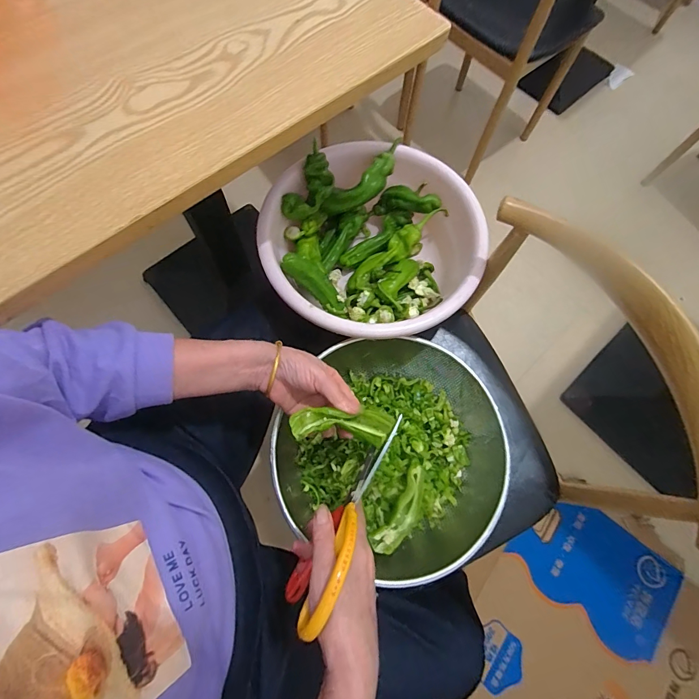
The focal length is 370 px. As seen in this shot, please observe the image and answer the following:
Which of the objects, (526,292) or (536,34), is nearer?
(536,34)

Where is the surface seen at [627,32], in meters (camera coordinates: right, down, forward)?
(1.029, -1.176, 1.292)

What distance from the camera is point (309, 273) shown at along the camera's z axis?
539mm

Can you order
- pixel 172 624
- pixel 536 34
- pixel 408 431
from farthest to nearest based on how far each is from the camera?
pixel 536 34, pixel 408 431, pixel 172 624

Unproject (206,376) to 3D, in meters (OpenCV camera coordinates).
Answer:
(-0.148, 0.026, 0.393)

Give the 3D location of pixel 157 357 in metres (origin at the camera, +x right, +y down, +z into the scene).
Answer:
(-0.190, 0.006, 0.373)

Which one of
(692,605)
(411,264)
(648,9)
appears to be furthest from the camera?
(648,9)

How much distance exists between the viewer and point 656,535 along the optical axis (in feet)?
3.013

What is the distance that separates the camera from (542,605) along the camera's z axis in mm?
875

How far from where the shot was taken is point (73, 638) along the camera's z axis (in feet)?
0.704

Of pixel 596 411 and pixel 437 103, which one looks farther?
pixel 437 103

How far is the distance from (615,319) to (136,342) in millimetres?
1185

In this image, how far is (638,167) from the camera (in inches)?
57.65

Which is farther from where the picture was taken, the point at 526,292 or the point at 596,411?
the point at 526,292

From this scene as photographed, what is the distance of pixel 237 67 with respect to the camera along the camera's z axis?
0.568 meters

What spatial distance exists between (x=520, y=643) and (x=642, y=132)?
1824 millimetres

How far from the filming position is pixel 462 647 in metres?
0.489

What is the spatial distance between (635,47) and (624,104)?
194mm

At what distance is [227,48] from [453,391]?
2.085 ft

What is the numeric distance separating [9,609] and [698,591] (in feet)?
4.281

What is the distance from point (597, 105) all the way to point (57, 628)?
1.891 meters

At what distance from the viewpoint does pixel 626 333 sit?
1020 mm

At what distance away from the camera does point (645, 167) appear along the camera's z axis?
4.842 ft
